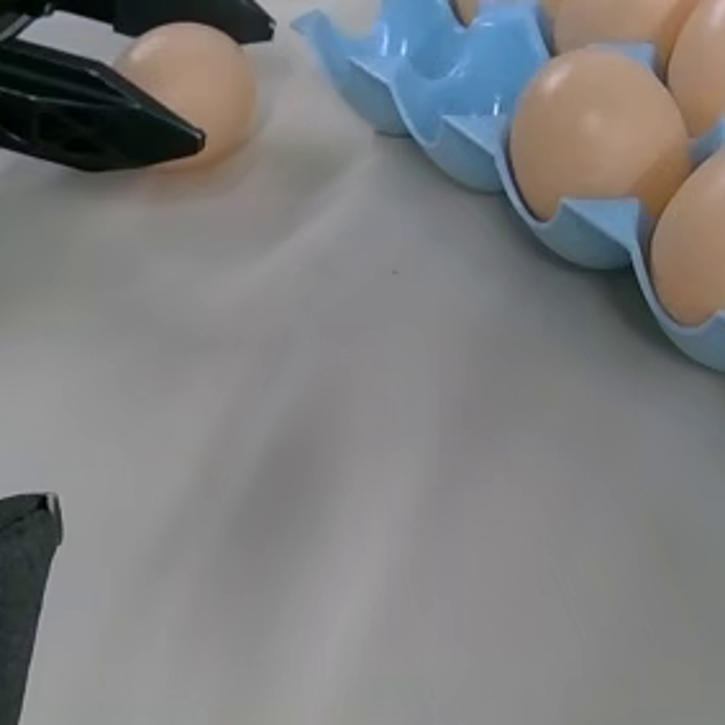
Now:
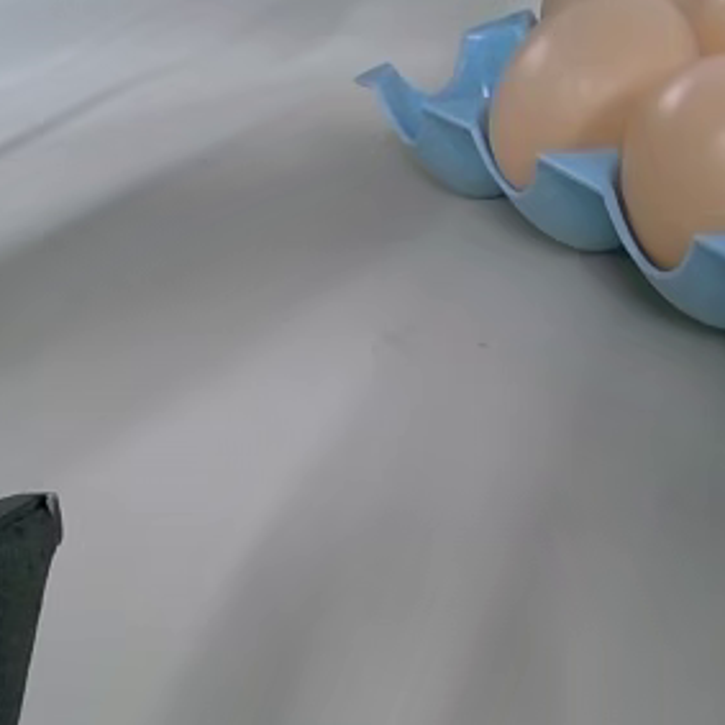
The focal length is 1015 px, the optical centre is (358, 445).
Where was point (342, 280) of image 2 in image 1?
[275, 208]
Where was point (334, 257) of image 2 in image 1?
[268, 186]
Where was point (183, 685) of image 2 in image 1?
[154, 542]
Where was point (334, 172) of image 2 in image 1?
[267, 103]
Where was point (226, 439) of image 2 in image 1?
[180, 346]
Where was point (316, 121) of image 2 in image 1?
[250, 50]
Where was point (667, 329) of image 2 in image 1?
[543, 264]
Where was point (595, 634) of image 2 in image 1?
[469, 506]
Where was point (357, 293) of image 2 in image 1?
[288, 220]
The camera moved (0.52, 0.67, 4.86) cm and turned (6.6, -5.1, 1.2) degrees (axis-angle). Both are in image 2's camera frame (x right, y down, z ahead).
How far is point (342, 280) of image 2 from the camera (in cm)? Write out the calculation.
Match in image 1: (275, 208)
Lens distortion: small
With the camera's turn undone = (275, 208) rotated by (-6.6, 5.1, -1.2) degrees = (363, 330)
Shift in y = 330 - 280 = 50 px
Pixels from centre = 330 - 445 = -115 px
Depth = (focal length × move down - pixels from centre × move ahead) / shift = (1015 × 0.67 - (-115) × 4.86) / 50 = (680.05 - (-558.9)) / 50 = 1238.95 / 50 = 24.8 cm
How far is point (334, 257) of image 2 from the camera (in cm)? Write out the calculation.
Match in image 1: (268, 186)
Lens distortion: small
With the camera's turn undone = (268, 186) rotated by (-6.6, 5.1, -1.2) degrees = (356, 309)
Shift in y = 309 - 257 = 52 px
Pixels from centre = 309 - 445 = -136 px
Depth = (focal length × move down - pixels from centre × move ahead) / shift = (1015 × 0.67 - (-136) × 4.86) / 52 = (680.05 - (-660.96)) / 52 = 1341.01 / 52 = 25.8 cm
